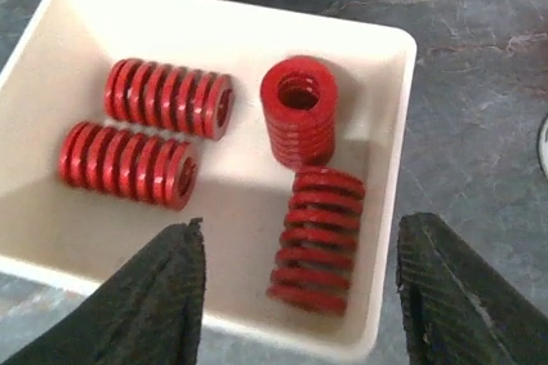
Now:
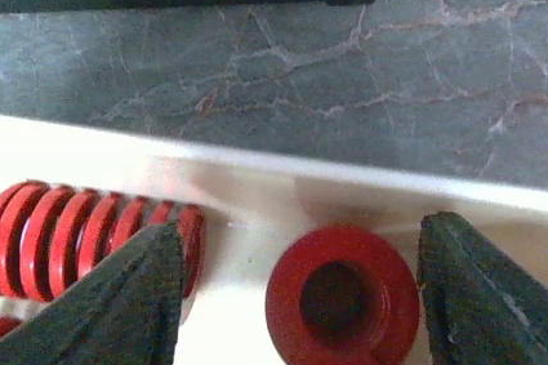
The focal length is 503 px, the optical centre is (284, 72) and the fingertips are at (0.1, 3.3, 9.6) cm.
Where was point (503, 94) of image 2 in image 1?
[425, 44]
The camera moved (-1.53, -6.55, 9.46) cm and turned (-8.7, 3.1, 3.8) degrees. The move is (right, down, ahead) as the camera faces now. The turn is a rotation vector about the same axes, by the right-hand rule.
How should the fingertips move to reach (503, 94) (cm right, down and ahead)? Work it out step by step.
Match in image 1: (425, 44)
Lens distortion: small
Corrected for the turn = (425, 44) rotated by (8.7, -3.1, -3.8) degrees = (394, -41)
Disparity in y = -41 - 94 = -135 px
Pixels from centre = -41 - 72 = -113 px
Depth = (focal length × move down - pixels from centre × move ahead) / disparity = (503 × (-6.55) - (-113) × 9.46) / (-135) = (-3294.65 - (-1068.98)) / (-135) = -2225.67 / (-135) = 16.5 cm
Right of the camera = (x - centre x) × depth / focal length = (503 - 284) × 16.5 / 503 = 7.2 cm
Down from the camera = (y - centre y) × depth / focal length = (94 - 72) × 16.5 / 503 = 0.7 cm
From the fingertips = (right, down, depth) - fingertips = (7.2, 0.7, 16.5) - (0.1, 3.3, 9.6) = (7.1, -2.6, 6.9) cm
Would the fingertips close on that exact spot? no
